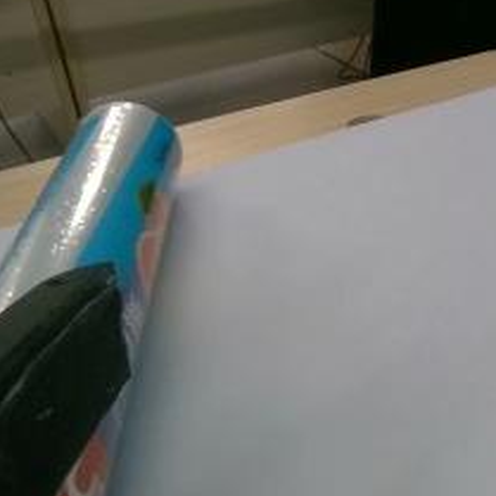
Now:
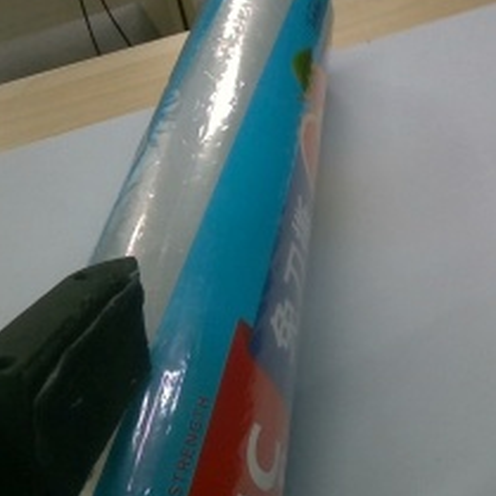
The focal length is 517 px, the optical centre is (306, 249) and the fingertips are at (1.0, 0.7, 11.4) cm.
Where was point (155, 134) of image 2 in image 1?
[18, 247]
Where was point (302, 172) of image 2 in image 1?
[137, 276]
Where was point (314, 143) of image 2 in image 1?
[152, 253]
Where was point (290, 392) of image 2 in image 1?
[112, 454]
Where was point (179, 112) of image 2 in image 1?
[39, 231]
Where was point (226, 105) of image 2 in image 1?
[78, 226]
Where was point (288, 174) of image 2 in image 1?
[125, 278]
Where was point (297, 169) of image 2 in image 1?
[133, 274]
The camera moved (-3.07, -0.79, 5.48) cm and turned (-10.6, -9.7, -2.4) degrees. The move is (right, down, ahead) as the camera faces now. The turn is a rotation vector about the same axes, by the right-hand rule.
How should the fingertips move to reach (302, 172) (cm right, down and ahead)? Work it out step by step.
Same point in image 1: (137, 276)
Lens distortion: small
Corrected for the turn = (137, 276) rotated by (10.6, 9.7, 2.4) degrees = (230, 175)
Shift in x = 230 - 302 = -72 px
Pixels from centre = 230 - 306 = -76 px
Depth = (focal length * move right - pixels from centre * move ahead) / shift = (517 * (-3.07) - (-76) * 5.48) / (-72) = (-1587.19 - (-416.48)) / (-72) = -1170.71 / (-72) = 16.3 cm
Right of the camera = (x - centre x) * depth / focal length = (302 - 306) * 16.3 / 517 = -0.1 cm
Down from the camera = (y - centre y) * depth / focal length = (172 - 249) * 16.3 / 517 = -2.4 cm
Offset = (right, down, depth) - fingertips = (-0.1, -2.4, 16.3) - (1.0, 0.7, 11.4) = (-1.1, -3.1, 4.9) cm
Between the fingers? no
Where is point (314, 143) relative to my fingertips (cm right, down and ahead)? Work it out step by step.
Same point in image 1: (152, 253)
Lens distortion: small
Corrected for the turn = (152, 253) rotated by (10.6, 9.7, 2.4) degrees = (244, 153)
Shift in x = 244 - 314 = -70 px
Pixels from centre = 244 - 306 = -62 px
Depth = (focal length * move right - pixels from centre * move ahead) / shift = (517 * (-3.07) - (-62) * 5.48) / (-70) = (-1587.19 - (-339.76)) / (-70) = -1247.43 / (-70) = 17.8 cm
Right of the camera = (x - centre x) * depth / focal length = (314 - 306) * 17.8 / 517 = 0.3 cm
Down from the camera = (y - centre y) * depth / focal length = (143 - 249) * 17.8 / 517 = -3.6 cm
Offset = (right, down, depth) - fingertips = (0.3, -3.6, 17.8) - (1.0, 0.7, 11.4) = (-0.7, -4.3, 6.4) cm
Between the fingers? no
